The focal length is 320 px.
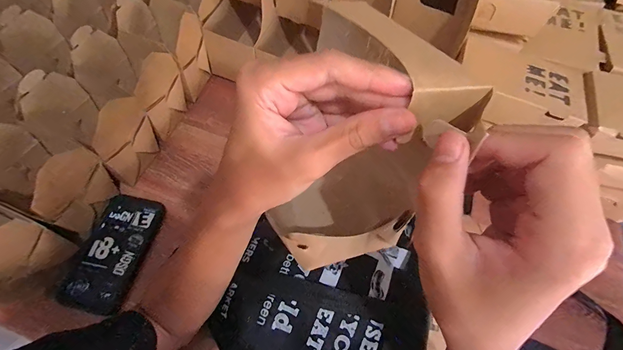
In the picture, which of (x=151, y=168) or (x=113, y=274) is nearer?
(x=113, y=274)

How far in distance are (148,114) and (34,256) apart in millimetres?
207

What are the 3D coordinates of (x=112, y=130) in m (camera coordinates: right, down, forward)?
(-0.245, -0.054, 0.390)

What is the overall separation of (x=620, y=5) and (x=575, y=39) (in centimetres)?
11.1

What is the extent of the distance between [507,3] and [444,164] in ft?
1.17

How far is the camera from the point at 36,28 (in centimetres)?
44.9

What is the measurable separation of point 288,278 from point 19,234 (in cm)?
26.7

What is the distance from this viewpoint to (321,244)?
212mm

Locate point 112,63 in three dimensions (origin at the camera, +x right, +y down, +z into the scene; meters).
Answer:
(-0.284, -0.159, 0.453)

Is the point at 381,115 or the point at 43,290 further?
the point at 43,290

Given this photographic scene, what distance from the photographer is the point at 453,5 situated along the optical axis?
396 millimetres

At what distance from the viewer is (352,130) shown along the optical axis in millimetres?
157

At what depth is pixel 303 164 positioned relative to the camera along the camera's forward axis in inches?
6.44

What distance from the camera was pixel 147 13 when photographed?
1.615ft

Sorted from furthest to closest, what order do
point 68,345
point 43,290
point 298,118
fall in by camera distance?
point 43,290, point 68,345, point 298,118

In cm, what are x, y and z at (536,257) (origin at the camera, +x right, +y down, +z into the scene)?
(8.5, 3.1, 12.1)

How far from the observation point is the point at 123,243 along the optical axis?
1.343 feet

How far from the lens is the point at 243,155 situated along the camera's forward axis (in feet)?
0.55

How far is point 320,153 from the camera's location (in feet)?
0.53

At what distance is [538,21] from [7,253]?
628 millimetres

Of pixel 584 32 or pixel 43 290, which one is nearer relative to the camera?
pixel 43 290

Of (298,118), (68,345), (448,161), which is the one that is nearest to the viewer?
(448,161)

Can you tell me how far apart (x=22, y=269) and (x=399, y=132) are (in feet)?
1.31
